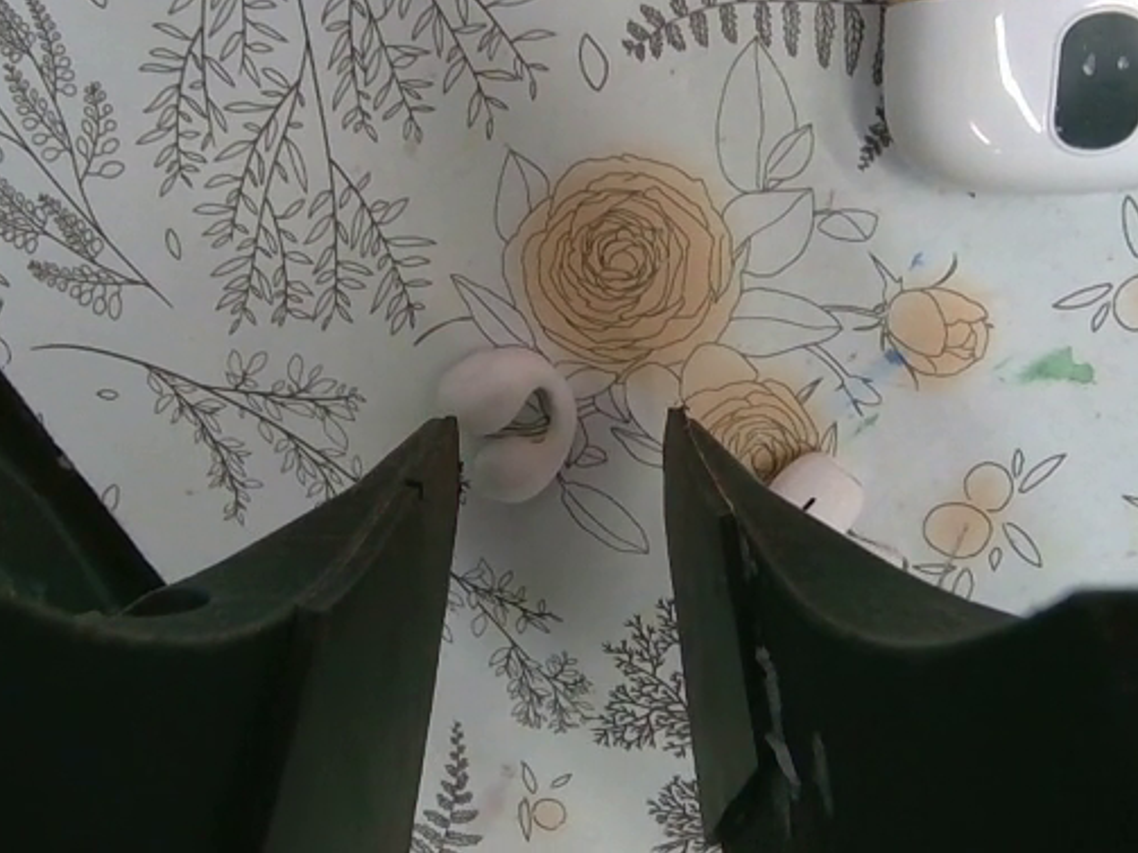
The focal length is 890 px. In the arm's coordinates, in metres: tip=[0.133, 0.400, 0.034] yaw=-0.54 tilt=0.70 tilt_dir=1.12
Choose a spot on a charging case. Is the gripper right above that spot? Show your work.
Charging case: at (1073, 26)
Where the gripper would land: (569, 410)
Gap right in the image ≈ 0.073 m
Gap up in the image ≈ 0.065 m
Image right, in the arm's axes = (cos(yaw), sin(yaw)) = (cos(-0.54), sin(-0.54)) = (0.858, -0.514)
Image up, in the arm's axes = (-sin(yaw), cos(yaw)) = (0.514, 0.858)
Move = gap right · image right + gap up · image up = 0.073 · (0.858, -0.514) + 0.065 · (0.514, 0.858) = (0.096, 0.018) m
New position = tip + move = (0.133, 0.400) + (0.096, 0.018) = (0.229, 0.418) m
Distance to move = √(0.096² + 0.018²) = 0.098 m
Lined up (within 0.02 m)? 0.098 ≥ 0.02, so no
